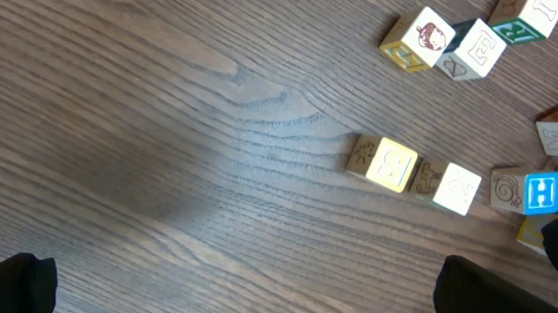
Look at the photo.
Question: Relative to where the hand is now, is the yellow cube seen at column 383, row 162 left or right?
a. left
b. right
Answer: b

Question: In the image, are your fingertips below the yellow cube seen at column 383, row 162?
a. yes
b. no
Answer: a

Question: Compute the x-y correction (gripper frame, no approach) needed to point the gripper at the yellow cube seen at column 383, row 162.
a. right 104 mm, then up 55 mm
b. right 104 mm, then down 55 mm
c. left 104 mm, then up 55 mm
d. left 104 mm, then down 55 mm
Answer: b

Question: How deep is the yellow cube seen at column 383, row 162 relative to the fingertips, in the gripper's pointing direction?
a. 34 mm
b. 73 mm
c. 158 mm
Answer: c

